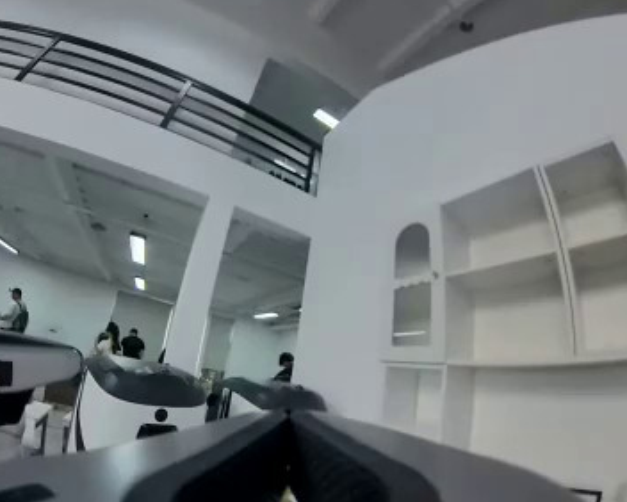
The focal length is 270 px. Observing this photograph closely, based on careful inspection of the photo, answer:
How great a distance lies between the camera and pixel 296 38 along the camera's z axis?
11.691ft

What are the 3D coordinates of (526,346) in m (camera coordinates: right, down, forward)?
(0.787, 0.329, 0.812)

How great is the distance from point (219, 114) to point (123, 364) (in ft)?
8.482

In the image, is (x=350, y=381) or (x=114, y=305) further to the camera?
(x=114, y=305)

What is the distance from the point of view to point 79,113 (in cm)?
158.3

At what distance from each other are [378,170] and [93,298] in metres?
6.797

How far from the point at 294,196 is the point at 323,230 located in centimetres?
47.7

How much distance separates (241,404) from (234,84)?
3380 mm

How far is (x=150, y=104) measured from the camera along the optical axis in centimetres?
219.3

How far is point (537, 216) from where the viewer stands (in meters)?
0.936

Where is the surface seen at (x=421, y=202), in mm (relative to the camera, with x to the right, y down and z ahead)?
(617, -286, 1496)

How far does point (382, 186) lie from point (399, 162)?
0.200 m

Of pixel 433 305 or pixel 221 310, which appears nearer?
pixel 433 305

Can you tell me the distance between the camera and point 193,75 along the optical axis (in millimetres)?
2655

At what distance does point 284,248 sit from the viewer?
11.269ft

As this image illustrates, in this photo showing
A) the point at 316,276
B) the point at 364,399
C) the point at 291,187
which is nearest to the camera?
the point at 364,399

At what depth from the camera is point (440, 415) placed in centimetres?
75.7

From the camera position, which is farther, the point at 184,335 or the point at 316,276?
the point at 316,276

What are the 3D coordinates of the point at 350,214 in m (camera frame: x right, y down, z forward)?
(0.286, -0.287, 2.098)

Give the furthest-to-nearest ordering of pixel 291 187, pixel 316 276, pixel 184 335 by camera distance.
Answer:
pixel 291 187, pixel 316 276, pixel 184 335

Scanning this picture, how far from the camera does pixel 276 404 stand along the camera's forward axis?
44.70 inches

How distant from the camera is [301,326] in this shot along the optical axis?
6.972 feet

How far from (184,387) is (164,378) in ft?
0.299
